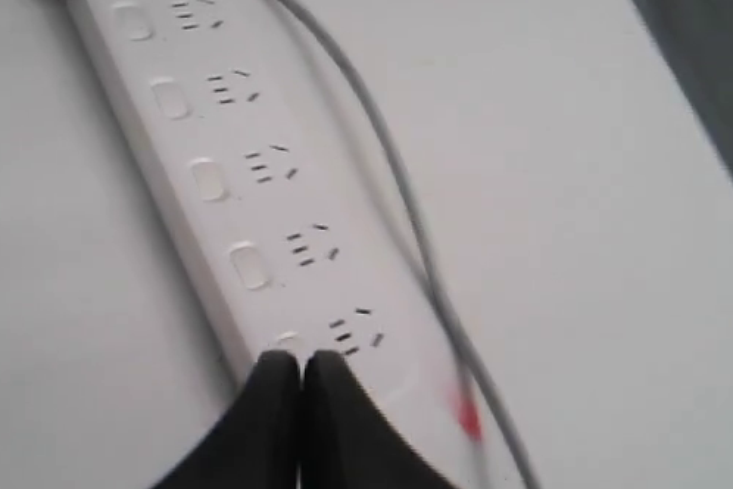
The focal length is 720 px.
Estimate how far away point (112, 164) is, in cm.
32.2
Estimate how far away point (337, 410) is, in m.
0.094
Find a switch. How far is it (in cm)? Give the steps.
Location: (245, 257)
Opposite edges: (240, 245), (260, 288)
Size in the image = sqrt((260 - 240)**2 + (288 - 245)**2) = 47 px
Actual size ~ 2.0 cm
Distance = focal length * actual size / size in the image = 720 * 2.0 / 47 = 30.6 cm
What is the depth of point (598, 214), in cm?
44.2
